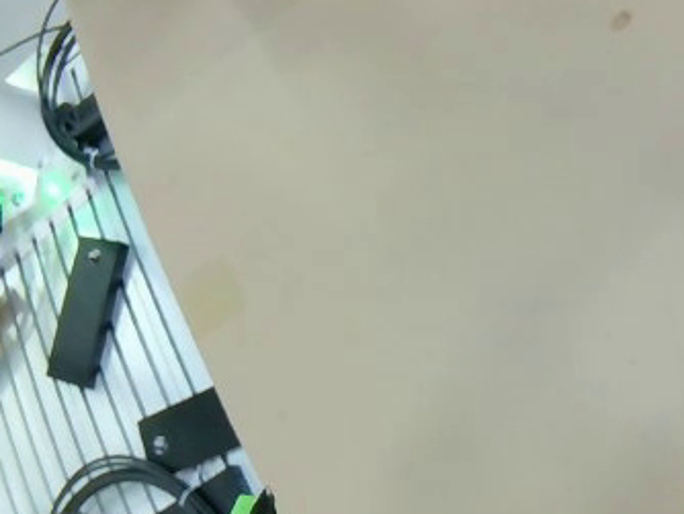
larger camera distance the spot at (158, 437) or the spot at (480, 48)	the spot at (158, 437)
the spot at (46, 404) distance from viewpoint	743 millimetres
depth reading for the spot at (529, 289)	425 millimetres
spatial distance the spot at (529, 289) to the spot at (46, 404)	549 millimetres
the spot at (541, 46) distance from lens	463 millimetres
the spot at (224, 386) distance from lens	491 millimetres
the spot at (304, 343) observed depth	475 millimetres
